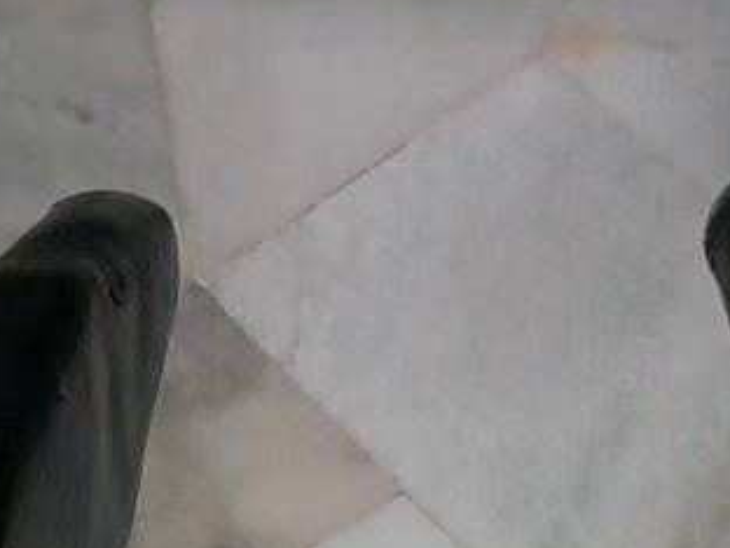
**What is the distance between the spot at column 445, row 392 and the spot at column 307, row 364, measured point to point? [inches] A rough figure will do. Use a full sentence.**
The vector from the spot at column 445, row 392 to the spot at column 307, row 364 has a length of 4 in.

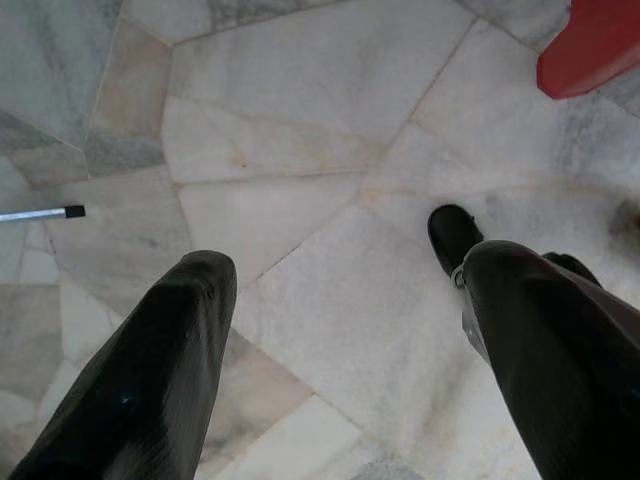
**What is the distance between the marble floor at column 300, row 130 and the spot at column 368, row 264, measured point to point? [inches] A rough figure will do. Use a full sentence.**
The vector from the marble floor at column 300, row 130 to the spot at column 368, row 264 has a length of 9 in.

